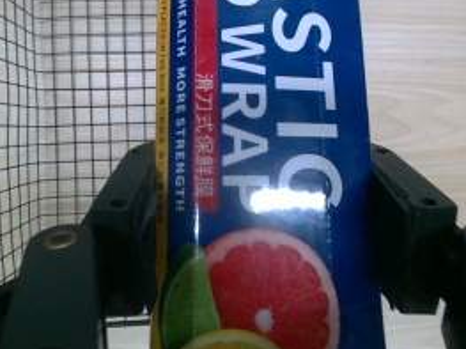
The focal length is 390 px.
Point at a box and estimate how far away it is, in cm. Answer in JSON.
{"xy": [270, 293], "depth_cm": 7.6}
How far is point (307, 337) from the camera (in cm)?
7.5
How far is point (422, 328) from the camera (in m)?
0.298
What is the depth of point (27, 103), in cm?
27.7
